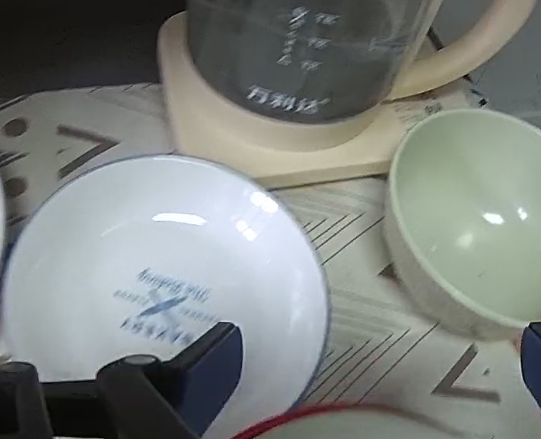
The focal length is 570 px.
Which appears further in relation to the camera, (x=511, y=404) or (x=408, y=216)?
(x=408, y=216)

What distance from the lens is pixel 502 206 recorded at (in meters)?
0.364

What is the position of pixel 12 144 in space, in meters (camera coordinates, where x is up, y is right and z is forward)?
(0.047, -0.174, 0.352)

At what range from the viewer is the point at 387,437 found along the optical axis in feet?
0.677

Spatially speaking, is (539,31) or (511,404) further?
(539,31)

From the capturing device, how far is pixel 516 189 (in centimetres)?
35.5

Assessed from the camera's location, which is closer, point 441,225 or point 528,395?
point 528,395

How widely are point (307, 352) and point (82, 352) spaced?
0.122m

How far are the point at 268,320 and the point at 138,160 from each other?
118 mm

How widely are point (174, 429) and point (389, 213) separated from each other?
0.232 metres

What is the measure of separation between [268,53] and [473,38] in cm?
14.3

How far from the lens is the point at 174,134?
360 mm

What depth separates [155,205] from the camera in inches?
12.96

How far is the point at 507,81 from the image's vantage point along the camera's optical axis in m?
0.717

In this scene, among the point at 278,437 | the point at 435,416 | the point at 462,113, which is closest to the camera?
the point at 278,437

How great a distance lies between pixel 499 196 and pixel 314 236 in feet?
0.425

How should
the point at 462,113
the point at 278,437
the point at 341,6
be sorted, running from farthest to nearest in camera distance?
the point at 462,113
the point at 341,6
the point at 278,437

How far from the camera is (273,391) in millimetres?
288

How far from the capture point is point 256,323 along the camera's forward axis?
0.318m

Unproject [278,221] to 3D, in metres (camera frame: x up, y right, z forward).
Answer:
(-0.001, 0.005, 0.323)

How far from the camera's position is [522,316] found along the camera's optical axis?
32.9cm

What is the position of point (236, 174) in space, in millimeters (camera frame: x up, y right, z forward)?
(26, -20, 331)

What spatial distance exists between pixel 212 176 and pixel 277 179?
1.73 inches
